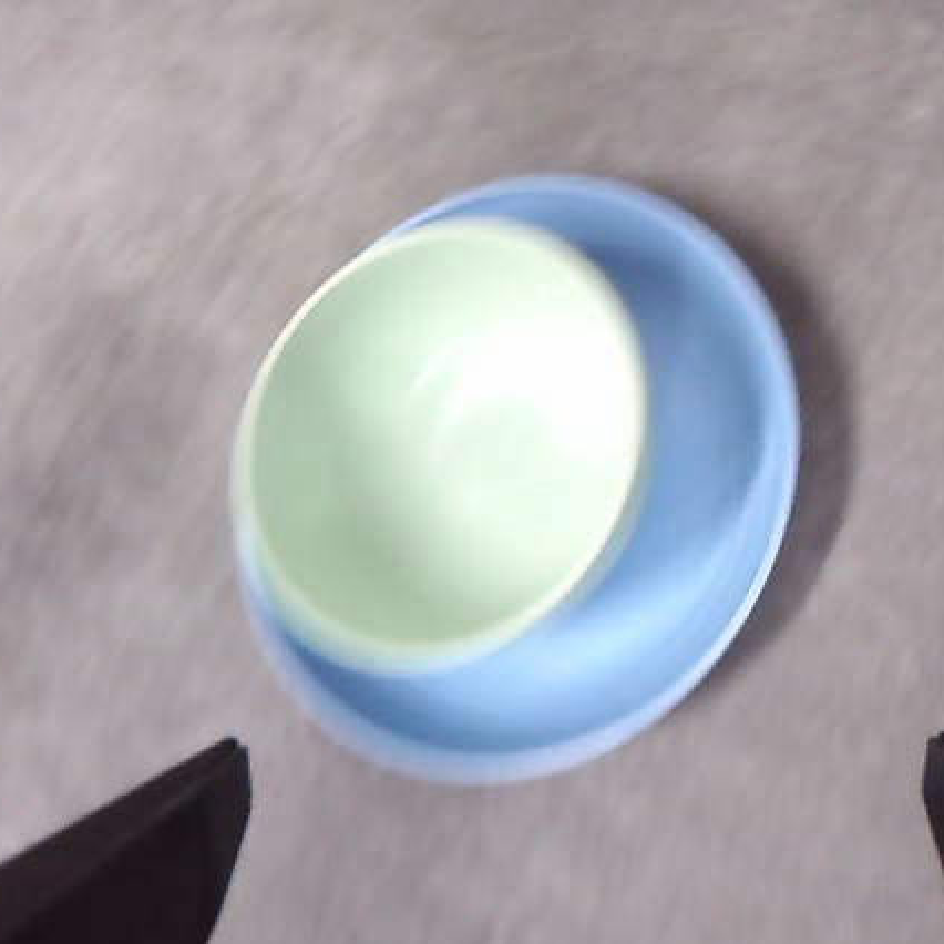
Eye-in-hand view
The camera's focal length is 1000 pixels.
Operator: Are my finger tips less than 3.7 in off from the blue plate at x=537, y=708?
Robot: no
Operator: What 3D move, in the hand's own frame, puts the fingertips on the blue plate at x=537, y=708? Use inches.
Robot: left: 0.6 in, down: 3.7 in, forward: 6.5 in
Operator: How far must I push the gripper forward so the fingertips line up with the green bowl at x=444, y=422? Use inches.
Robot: 9.0 in
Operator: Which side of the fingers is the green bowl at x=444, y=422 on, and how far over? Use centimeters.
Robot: left: 5.0 cm
